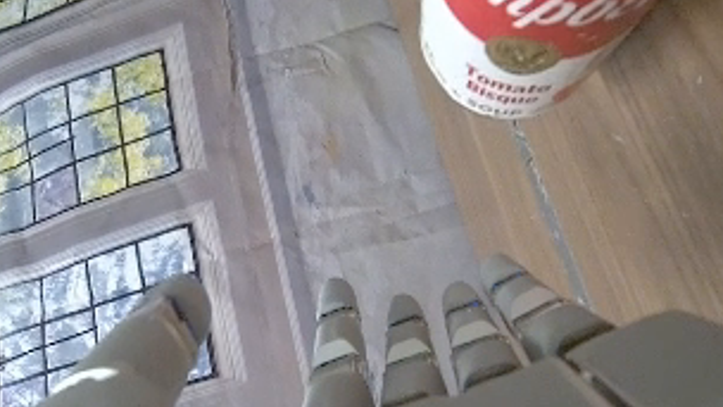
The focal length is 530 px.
Query: How far off is the point at (507, 189) from whoever took this picture in centimetres? Digits only.
Result: 39.0
Query: Which of the point at (519, 17) and the point at (141, 213) is at the front, depth-wise?
Result: point at (519, 17)
Query: distance from camera to the point at (586, 70) in centimetres? Digits only.
Result: 17.1
Query: Checking: how far is the point at (631, 94) from the point at (507, 189) in centimetres? Digits only.
Result: 18.8
Query: What depth would a depth sensor at the camera report for the point at (631, 94) in centimetres? Digits only.
Result: 20.4
